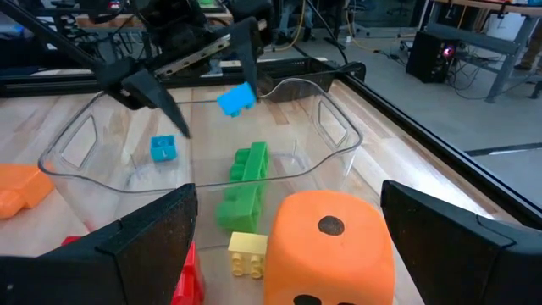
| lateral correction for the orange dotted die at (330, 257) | Right |
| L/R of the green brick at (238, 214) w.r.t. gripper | Left |
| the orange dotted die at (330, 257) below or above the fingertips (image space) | Below |
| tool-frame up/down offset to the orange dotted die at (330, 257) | Down: 0.063 meters |
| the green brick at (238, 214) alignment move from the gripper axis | Left: 0.039 meters; down: 0.090 meters |
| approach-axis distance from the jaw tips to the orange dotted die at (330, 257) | 0.038 meters |
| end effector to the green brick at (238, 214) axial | 0.124 meters |
